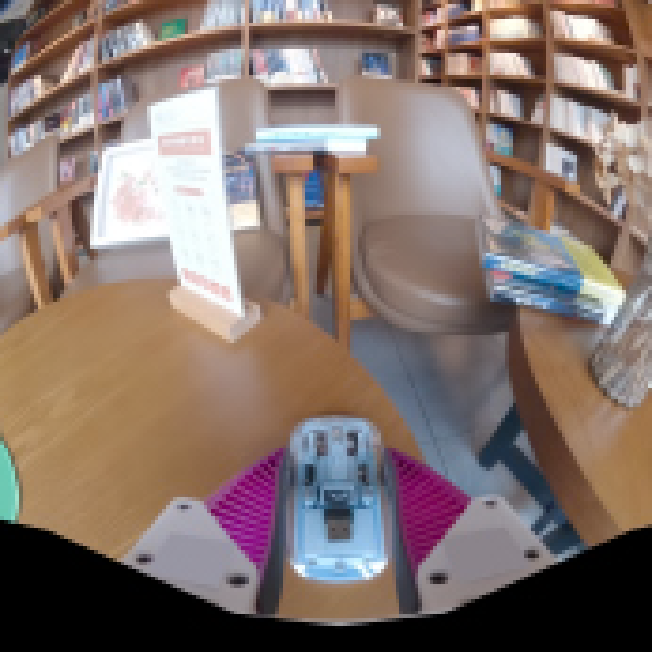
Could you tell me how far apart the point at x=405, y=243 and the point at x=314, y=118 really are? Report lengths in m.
1.44
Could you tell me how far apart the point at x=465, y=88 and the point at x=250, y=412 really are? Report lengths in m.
3.22
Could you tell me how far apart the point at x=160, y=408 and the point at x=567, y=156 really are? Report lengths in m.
2.37
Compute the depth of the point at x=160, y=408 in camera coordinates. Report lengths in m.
0.23
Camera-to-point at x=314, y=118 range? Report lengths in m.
1.67
